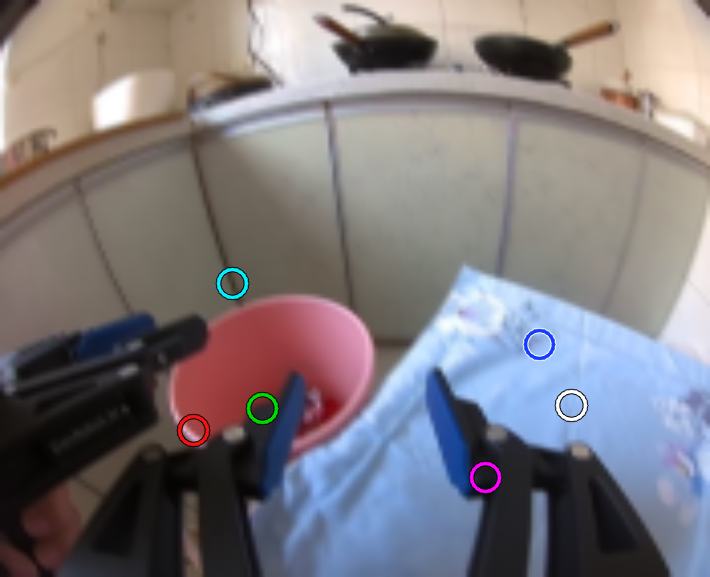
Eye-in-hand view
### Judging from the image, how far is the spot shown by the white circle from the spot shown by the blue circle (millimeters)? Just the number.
79

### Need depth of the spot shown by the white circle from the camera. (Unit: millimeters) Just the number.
204

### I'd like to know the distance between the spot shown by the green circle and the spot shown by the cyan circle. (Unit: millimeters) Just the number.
888

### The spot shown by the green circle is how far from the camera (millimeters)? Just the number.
92

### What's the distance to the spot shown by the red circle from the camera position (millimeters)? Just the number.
238

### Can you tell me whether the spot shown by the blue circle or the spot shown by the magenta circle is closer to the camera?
spot shown by the magenta circle

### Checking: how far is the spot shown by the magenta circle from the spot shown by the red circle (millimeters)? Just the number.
279

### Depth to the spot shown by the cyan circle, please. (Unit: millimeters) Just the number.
901

